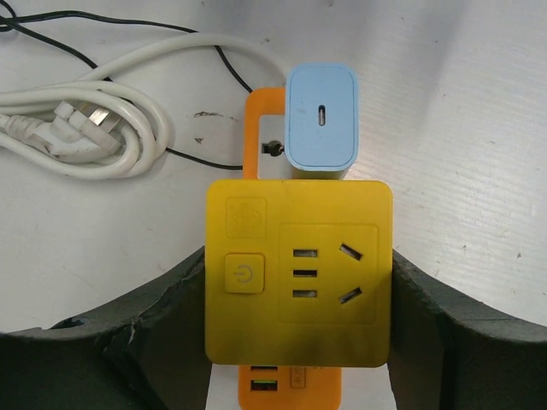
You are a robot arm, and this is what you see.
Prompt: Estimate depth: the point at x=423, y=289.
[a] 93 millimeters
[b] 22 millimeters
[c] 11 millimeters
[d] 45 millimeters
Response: a

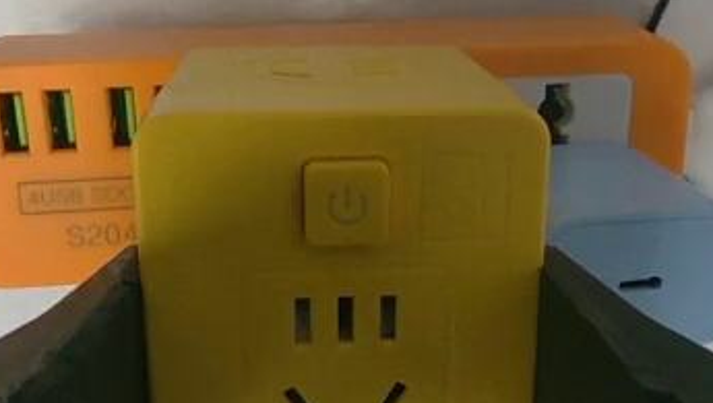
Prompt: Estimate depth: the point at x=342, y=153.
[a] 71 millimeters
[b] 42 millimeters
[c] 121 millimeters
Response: c

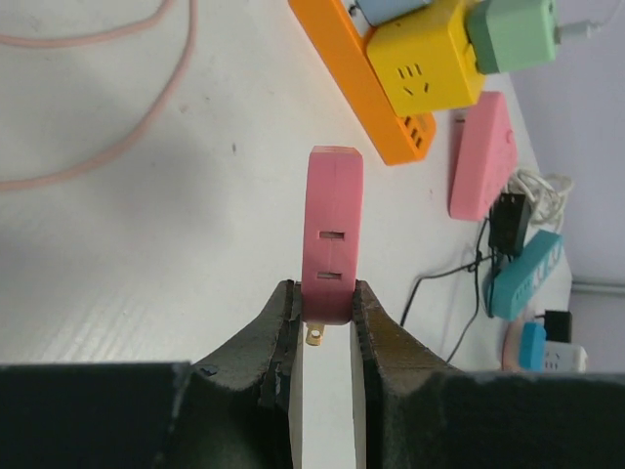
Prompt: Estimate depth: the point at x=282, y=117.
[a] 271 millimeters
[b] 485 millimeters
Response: a

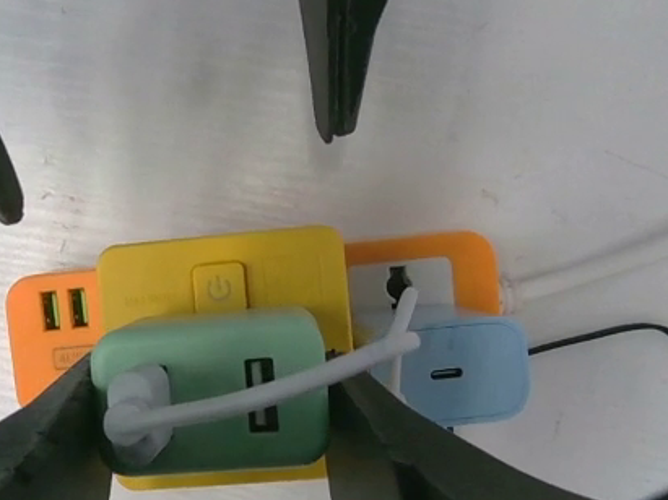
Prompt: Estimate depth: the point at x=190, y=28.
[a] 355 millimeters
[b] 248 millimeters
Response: b

